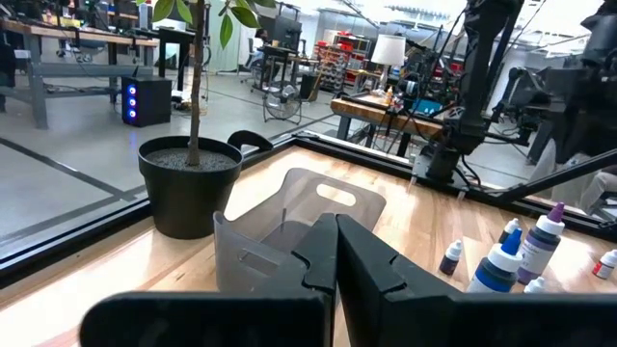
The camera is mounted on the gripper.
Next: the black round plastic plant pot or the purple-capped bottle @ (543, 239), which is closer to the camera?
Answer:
Of the black round plastic plant pot and the purple-capped bottle @ (543, 239), the shallower in depth is the black round plastic plant pot.
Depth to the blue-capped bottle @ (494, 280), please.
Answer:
The blue-capped bottle @ (494, 280) is at a depth of 30.6 cm.
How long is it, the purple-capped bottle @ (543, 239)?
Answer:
Measured end to end, the purple-capped bottle @ (543, 239) is approximately 12.3 cm.
